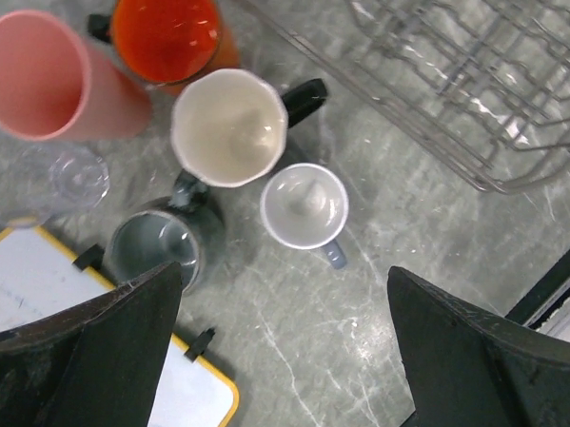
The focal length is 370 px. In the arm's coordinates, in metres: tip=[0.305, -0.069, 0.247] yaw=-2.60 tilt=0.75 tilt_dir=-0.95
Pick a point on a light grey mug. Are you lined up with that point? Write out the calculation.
Light grey mug: pixel (305, 205)
Spot straight below the gripper: (310, 218)
Error right in the picture: about -0.005 m
Error up in the picture: about 0.013 m
Picture right, in the arm's axes = (cos(yaw), sin(yaw)) = (cos(-2.60), sin(-2.60)) = (-0.857, -0.516)
Picture up, in the arm's axes = (-sin(yaw), cos(yaw)) = (0.516, -0.857)
Move = error right * picture right + error up * picture up = -0.005 * (-0.857, -0.516) + 0.013 * (0.516, -0.857) = (0.011, -0.009) m
Goal = tip + move = (0.305, -0.069) + (0.011, -0.009) = (0.316, -0.078) m
Distance to move = sqrt(0.011^2 + (-0.009)^2) = 0.014 m
Lined up (within 0.02 m)? 0.014 < 0.02, so yes
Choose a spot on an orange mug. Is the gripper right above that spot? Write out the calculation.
Orange mug: pixel (165, 29)
Spot straight below the gripper: (310, 218)
Error right in the picture: about -0.136 m
Error up in the picture: about 0.179 m
Picture right, in the arm's axes = (cos(yaw), sin(yaw)) = (cos(-2.60), sin(-2.60)) = (-0.857, -0.516)
Picture up, in the arm's axes = (-sin(yaw), cos(yaw)) = (0.516, -0.857)
Move = error right * picture right + error up * picture up = -0.136 * (-0.857, -0.516) + 0.179 * (0.516, -0.857) = (0.209, -0.083) m
Goal = tip + move = (0.305, -0.069) + (0.209, -0.083) = (0.514, -0.152) m
Distance to move = sqrt(0.209^2 + (-0.083)^2) = 0.225 m
Lined up (within 0.02 m)? 0.225 >= 0.02, so no
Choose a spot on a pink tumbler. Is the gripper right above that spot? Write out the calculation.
Pink tumbler: pixel (36, 77)
Spot straight below the gripper: (310, 218)
Error right in the picture: about -0.216 m
Error up in the picture: about 0.120 m
Picture right, in the arm's axes = (cos(yaw), sin(yaw)) = (cos(-2.60), sin(-2.60)) = (-0.857, -0.516)
Picture up, in the arm's axes = (-sin(yaw), cos(yaw)) = (0.516, -0.857)
Move = error right * picture right + error up * picture up = -0.216 * (-0.857, -0.516) + 0.120 * (0.516, -0.857) = (0.247, 0.009) m
Goal = tip + move = (0.305, -0.069) + (0.247, 0.009) = (0.552, -0.060) m
Distance to move = sqrt(0.247^2 + 0.009^2) = 0.247 m
Lined up (within 0.02 m)? 0.247 >= 0.02, so no
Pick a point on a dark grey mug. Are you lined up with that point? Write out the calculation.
Dark grey mug: pixel (155, 248)
Spot straight below the gripper: (310, 218)
Error right in the picture: about -0.160 m
Error up in the picture: about -0.031 m
Picture right, in the arm's axes = (cos(yaw), sin(yaw)) = (cos(-2.60), sin(-2.60)) = (-0.857, -0.516)
Picture up, in the arm's axes = (-sin(yaw), cos(yaw)) = (0.516, -0.857)
Move = error right * picture right + error up * picture up = -0.160 * (-0.857, -0.516) + (-0.031) * (0.516, -0.857) = (0.121, 0.109) m
Goal = tip + move = (0.305, -0.069) + (0.121, 0.109) = (0.426, 0.040) m
Distance to move = sqrt(0.121^2 + 0.109^2) = 0.163 m
Lined up (within 0.02 m)? 0.163 >= 0.02, so no
